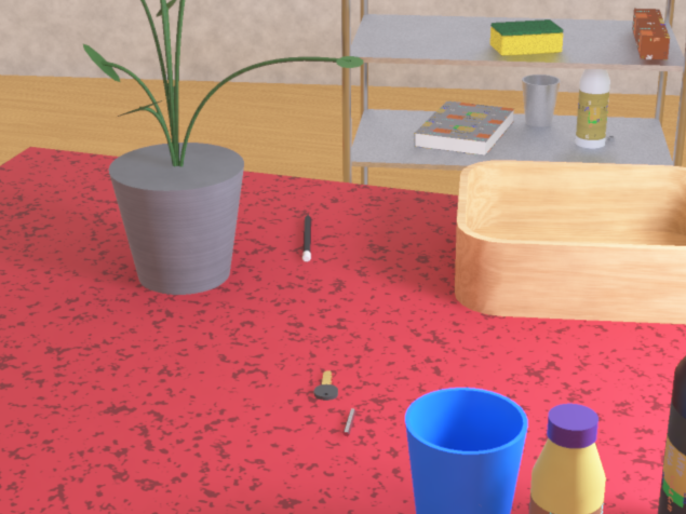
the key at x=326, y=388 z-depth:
105.2 cm.
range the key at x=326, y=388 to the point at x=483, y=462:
28.5 cm.
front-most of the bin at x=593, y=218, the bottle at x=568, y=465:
The bottle.
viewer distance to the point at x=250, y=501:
91.7 cm.
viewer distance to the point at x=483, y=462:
78.6 cm.
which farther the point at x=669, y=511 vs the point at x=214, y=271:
The point at x=214, y=271.
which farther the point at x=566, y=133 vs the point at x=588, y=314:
The point at x=566, y=133.
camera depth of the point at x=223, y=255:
122.0 cm.
